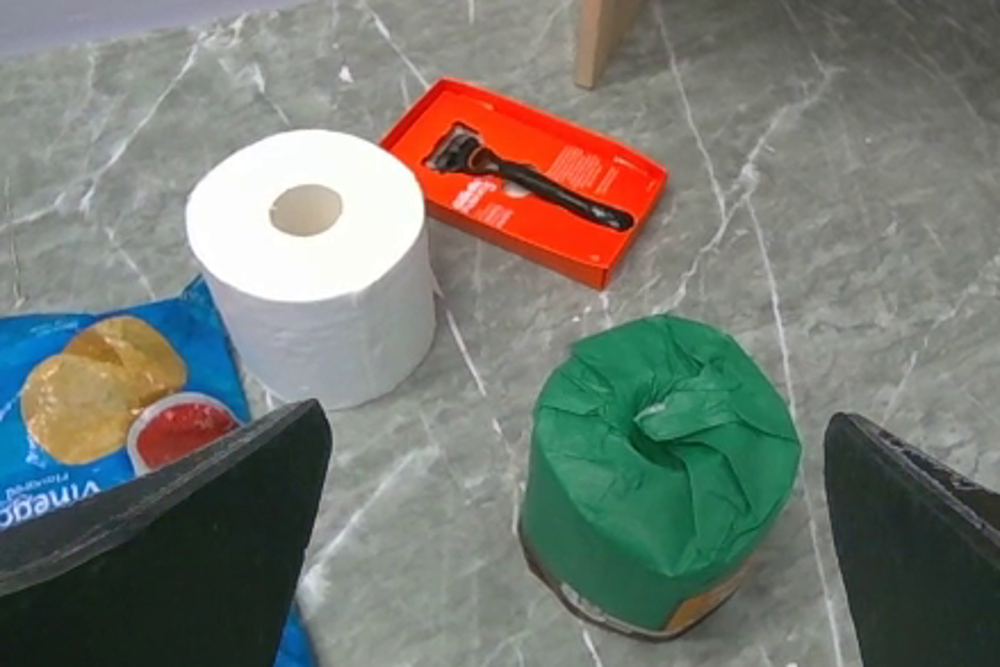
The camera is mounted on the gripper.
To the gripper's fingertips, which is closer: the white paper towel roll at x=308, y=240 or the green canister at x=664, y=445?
the green canister
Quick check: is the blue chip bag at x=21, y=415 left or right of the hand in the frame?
left
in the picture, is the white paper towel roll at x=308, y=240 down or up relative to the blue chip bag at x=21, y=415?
up
